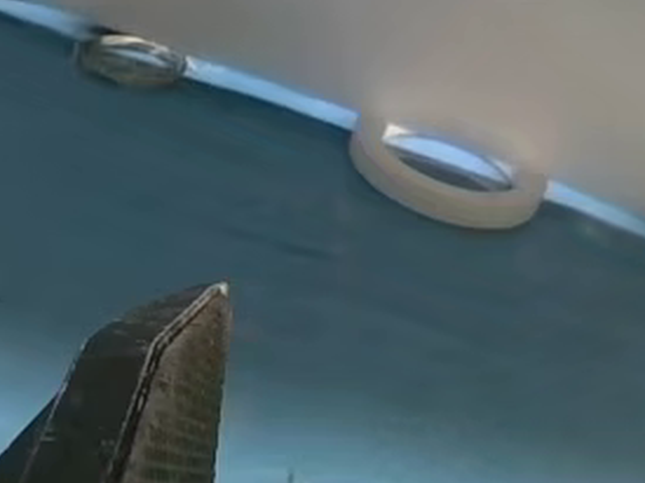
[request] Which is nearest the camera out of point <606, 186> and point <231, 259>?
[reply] Point <231, 259>
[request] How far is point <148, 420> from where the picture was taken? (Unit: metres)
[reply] Approximately 0.075 m
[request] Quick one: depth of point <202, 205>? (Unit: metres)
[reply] Approximately 0.380 m
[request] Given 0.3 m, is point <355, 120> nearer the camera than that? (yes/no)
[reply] No
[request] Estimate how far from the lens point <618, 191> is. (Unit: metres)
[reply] Approximately 0.462 m
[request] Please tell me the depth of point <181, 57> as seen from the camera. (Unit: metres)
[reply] Approximately 0.468 m
